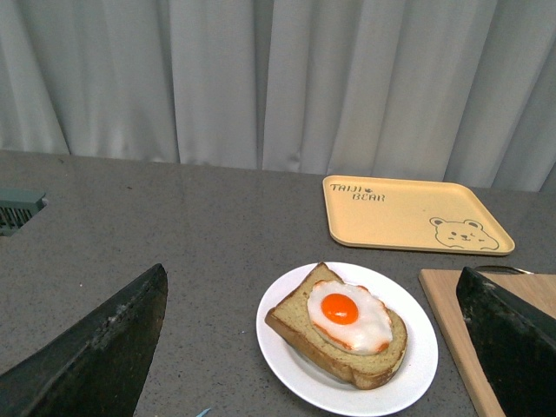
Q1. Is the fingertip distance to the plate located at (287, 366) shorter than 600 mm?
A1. Yes.

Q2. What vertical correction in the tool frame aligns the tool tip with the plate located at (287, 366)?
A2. 238 mm down.

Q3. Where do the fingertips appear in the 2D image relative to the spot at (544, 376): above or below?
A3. Above.

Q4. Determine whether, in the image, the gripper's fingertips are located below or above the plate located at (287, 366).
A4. Above.

